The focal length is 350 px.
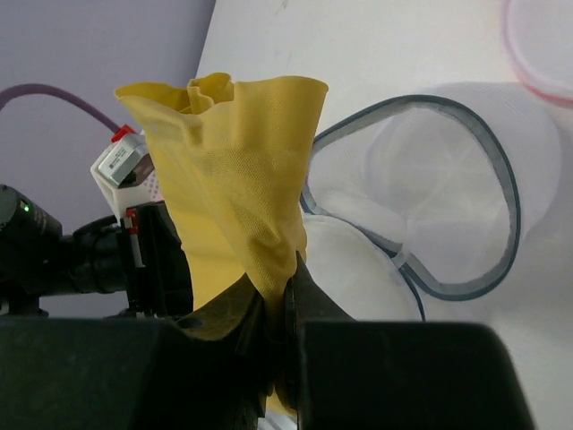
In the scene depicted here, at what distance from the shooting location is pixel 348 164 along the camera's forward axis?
42.7 centimetres

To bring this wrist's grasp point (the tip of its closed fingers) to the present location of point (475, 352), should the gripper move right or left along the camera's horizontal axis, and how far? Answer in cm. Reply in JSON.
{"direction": "right", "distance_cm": 2.2}

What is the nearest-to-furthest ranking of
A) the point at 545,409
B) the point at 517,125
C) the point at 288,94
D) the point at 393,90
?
1. the point at 288,94
2. the point at 545,409
3. the point at 517,125
4. the point at 393,90

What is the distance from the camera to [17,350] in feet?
0.106

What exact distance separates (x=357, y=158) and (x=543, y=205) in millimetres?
195

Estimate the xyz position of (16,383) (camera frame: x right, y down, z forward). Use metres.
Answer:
(-0.024, 0.015, 0.031)

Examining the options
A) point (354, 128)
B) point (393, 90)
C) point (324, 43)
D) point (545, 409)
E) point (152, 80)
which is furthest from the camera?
point (152, 80)

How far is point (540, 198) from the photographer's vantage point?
0.932ft

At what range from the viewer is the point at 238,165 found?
4.15 inches

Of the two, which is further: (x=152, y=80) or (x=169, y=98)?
(x=152, y=80)

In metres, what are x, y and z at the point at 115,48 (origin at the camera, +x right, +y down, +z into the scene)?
(-0.345, -0.318, 0.673)

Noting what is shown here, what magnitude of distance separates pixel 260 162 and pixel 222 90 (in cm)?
6.0

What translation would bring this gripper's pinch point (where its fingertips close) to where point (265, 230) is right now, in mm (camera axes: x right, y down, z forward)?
(-3, -13, -42)

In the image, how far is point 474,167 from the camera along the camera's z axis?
0.324 metres

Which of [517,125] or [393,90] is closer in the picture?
[517,125]

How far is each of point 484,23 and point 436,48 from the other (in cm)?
4.8

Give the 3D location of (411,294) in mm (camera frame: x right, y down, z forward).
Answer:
(118, 81, 350)

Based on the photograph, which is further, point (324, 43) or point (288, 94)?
point (324, 43)

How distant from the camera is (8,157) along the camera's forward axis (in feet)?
1.995

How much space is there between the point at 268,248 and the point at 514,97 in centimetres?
30.4

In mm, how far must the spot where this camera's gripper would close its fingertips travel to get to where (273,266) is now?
45

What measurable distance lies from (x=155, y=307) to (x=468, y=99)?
1.135 ft

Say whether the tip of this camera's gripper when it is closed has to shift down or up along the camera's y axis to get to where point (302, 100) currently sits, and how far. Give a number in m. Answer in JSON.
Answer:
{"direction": "up", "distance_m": 0.053}

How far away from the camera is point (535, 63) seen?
287mm

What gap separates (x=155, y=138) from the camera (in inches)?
5.77

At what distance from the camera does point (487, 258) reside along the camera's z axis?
30.6 centimetres

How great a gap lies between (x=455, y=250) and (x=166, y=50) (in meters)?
0.698
